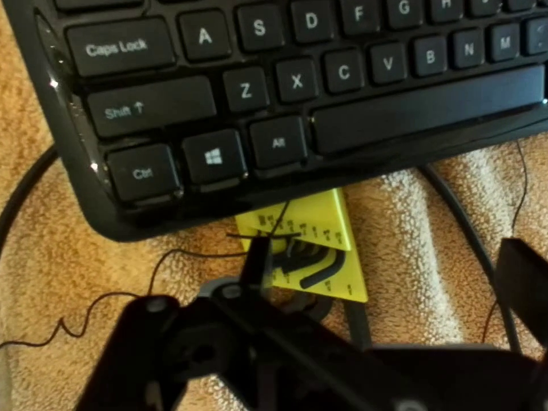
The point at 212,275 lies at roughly 19.1 cm from the camera.
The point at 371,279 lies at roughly 20.8 cm from the camera.
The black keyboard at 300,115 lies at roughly 15.9 cm from the camera.
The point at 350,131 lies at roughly 16.1 cm from the camera.
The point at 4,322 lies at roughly 18.0 cm from the camera.
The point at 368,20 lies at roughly 15.5 cm from the camera.
